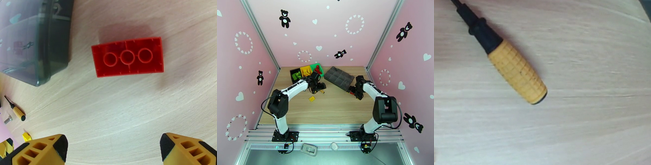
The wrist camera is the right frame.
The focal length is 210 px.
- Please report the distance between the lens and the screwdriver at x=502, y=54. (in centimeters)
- 14.5 centimeters.
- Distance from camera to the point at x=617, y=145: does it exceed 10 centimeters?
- Yes.
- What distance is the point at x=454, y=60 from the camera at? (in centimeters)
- 14.9 centimeters.
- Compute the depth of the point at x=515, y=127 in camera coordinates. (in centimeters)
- 18.4 centimeters.
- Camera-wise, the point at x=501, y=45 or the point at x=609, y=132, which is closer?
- The point at x=501, y=45.
